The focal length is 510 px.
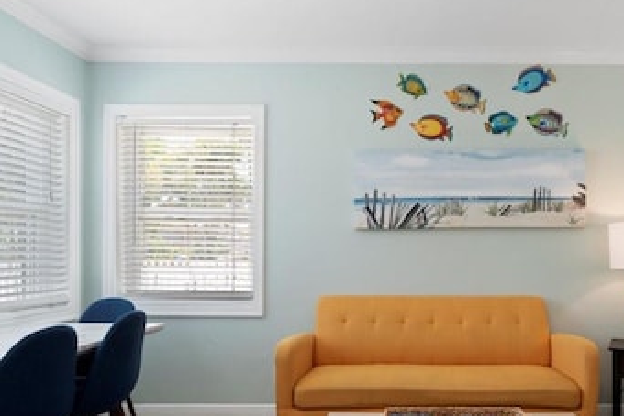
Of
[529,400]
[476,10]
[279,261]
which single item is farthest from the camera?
[279,261]

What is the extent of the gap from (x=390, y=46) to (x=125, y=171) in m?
2.02

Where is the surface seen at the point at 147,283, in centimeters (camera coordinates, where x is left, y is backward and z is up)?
(109, -377, -54)

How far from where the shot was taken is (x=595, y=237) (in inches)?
125

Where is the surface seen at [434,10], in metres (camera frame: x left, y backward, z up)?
(-0.73, -2.94, 1.14)

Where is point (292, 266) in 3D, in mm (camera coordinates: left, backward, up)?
(104, -3561, -414)

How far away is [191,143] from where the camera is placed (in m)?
3.80

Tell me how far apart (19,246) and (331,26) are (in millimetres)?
2270

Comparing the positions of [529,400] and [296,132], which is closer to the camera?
[529,400]

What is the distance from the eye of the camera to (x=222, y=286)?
365cm

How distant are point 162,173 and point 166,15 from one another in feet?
3.41

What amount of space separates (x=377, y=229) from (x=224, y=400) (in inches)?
61.6

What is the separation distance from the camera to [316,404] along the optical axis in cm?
264

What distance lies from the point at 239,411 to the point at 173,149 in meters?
1.87

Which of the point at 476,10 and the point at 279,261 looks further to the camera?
the point at 279,261

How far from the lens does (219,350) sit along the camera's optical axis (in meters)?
3.59

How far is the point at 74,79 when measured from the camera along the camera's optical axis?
12.6 feet

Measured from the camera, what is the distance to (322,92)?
11.9 feet

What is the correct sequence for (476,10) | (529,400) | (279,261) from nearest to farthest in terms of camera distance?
1. (529,400)
2. (476,10)
3. (279,261)

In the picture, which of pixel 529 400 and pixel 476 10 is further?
pixel 476 10

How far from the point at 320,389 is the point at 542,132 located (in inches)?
87.7

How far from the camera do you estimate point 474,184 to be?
3.31m

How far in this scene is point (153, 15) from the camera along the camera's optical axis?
132 inches
